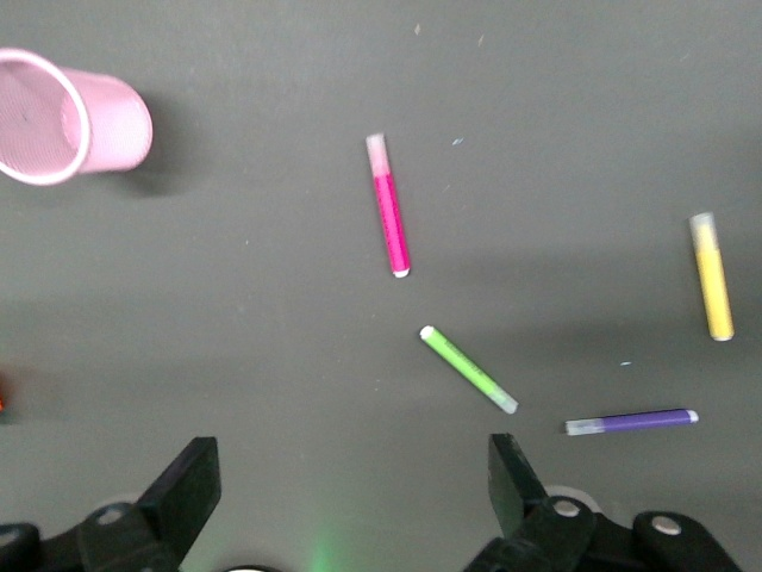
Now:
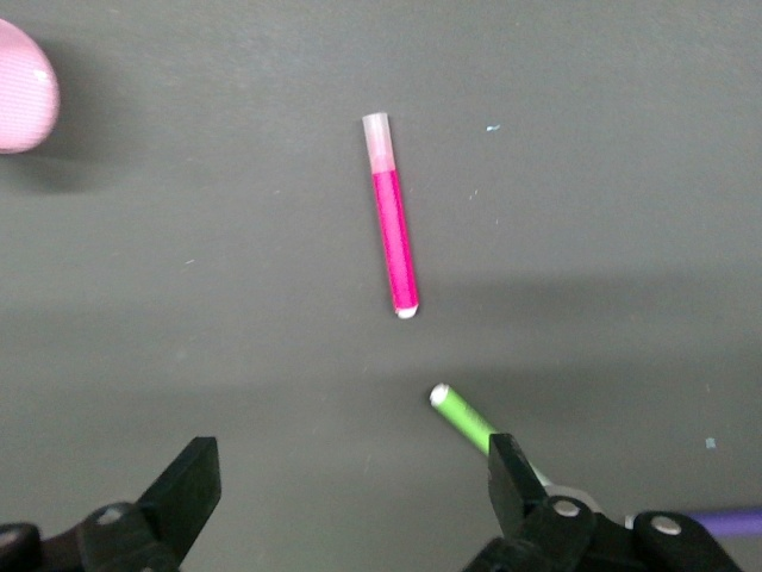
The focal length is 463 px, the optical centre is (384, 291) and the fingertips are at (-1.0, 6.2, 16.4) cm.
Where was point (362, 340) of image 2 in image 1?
[369, 294]
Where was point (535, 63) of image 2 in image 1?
[488, 92]
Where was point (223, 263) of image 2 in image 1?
[269, 243]
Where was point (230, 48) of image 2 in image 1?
[272, 91]
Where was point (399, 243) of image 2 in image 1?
[394, 226]
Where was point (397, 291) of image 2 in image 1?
[393, 259]
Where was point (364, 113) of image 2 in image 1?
[368, 134]
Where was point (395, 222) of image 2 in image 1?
[391, 211]
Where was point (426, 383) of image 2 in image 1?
[417, 324]
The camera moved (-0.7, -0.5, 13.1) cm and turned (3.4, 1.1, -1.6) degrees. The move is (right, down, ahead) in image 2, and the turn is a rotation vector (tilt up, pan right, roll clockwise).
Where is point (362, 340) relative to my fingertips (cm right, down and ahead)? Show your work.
Same point in image 1: (369, 294)
Lens distortion: small
With the camera's turn undone = (369, 294) rotated by (-3.4, -1.1, 1.6) degrees = (360, 321)
Shift in y = 321 - 340 = -19 px
Pixels from centre = 321 - 291 = 30 px
Depth = (focal length * move down - pixels from centre * move ahead) / shift = (463 * (-0.5) - 30 * 13.1) / (-19) = (-231.5 - 393) / (-19) = -624.5 / (-19) = 32.9 cm
Right of the camera = (x - centre x) * depth / focal length = (362 - 384) * 32.9 / 463 = -1.6 cm
Down from the camera = (y - centre y) * depth / focal length = (340 - 291) * 32.9 / 463 = 3.5 cm
From the fingertips = (right, down, depth) - fingertips = (-1.6, 3.5, 32.9) - (-1.0, 6.2, 16.4) = (-0.6, -2.7, 16.5) cm
Is that point where the fingertips would close? no
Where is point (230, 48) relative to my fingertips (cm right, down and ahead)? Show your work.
Same point in image 1: (272, 91)
Lens distortion: small
With the camera's turn undone = (272, 91) rotated by (-3.4, -1.1, 1.6) degrees = (270, 119)
Shift in y = 119 - 48 = 71 px
Pixels from centre = 119 - 291 = -172 px
Depth = (focal length * move down - pixels from centre * move ahead) / shift = (463 * (-0.5) - (-172) * 13.1) / 71 = (-231.5 - (-2253.2)) / 71 = 2021.7 / 71 = 28.5 cm
Right of the camera: about -9.6 cm
Down from the camera: about -15.1 cm
From the fingertips = (right, down, depth) - fingertips = (-9.6, -15.1, 28.5) - (-1.0, 6.2, 16.4) = (-8.6, -21.3, 12.1) cm
Is that point where the fingertips would close? no
